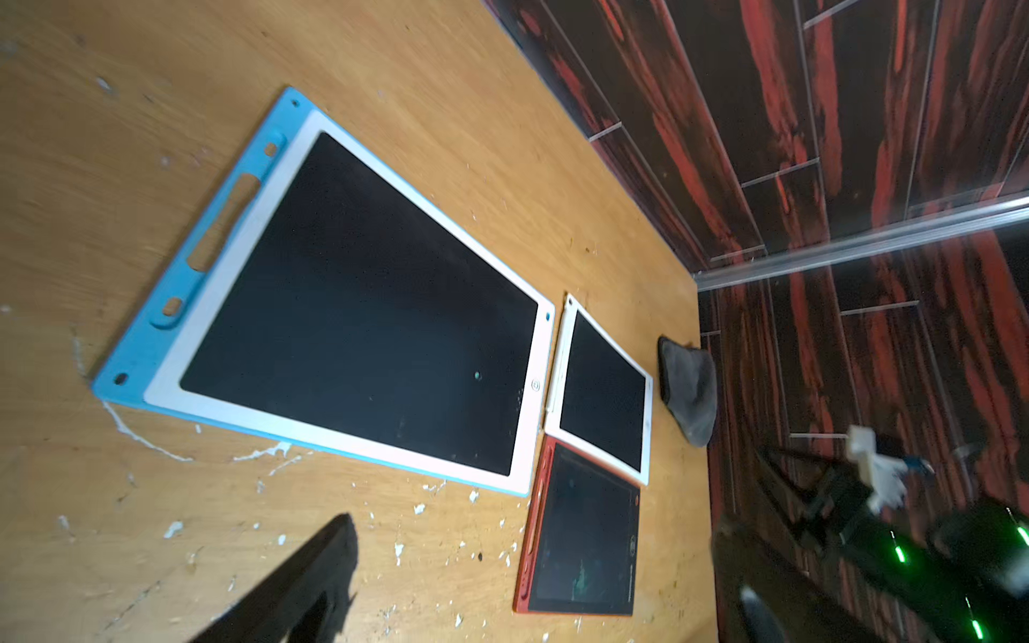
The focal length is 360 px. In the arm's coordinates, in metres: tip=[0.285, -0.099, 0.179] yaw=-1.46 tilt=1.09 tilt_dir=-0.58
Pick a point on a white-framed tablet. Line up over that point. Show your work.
White-framed tablet: at (355, 300)
Where the gripper would land: (527, 528)
Error right in the image: about 0.022 m (measured parallel to the ground, though from here the point appears left of the landing spot)
Error up in the image: about 0.104 m
Image right, in the arm's axes = (cos(yaw), sin(yaw)) = (cos(-1.46), sin(-1.46)) = (0.111, -0.994)
Image up, in the arm's axes = (-sin(yaw), cos(yaw)) = (0.994, 0.111)
Move = error right * image right + error up * image up = 0.022 * (0.111, -0.994) + 0.104 * (0.994, 0.111) = (0.106, -0.010) m
Target = tip + move = (0.285, -0.099) + (0.106, -0.010) = (0.391, -0.109) m
Length of the move = sqrt(0.106^2 + (-0.010)^2) = 0.106 m
Already lined up (within 0.02 m)? 0.106 >= 0.02, so no
